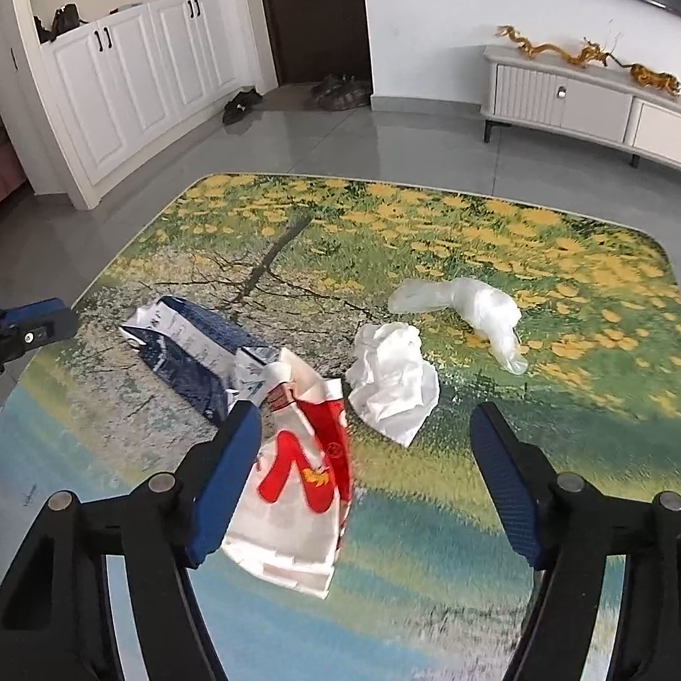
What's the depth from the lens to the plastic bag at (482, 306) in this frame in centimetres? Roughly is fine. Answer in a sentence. I'd estimate 24 centimeters.
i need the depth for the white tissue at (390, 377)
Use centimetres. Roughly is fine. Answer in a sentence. The camera is 22 centimeters from the white tissue at (390, 377).
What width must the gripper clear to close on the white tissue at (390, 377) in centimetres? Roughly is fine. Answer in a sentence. It measures about 6 centimeters.
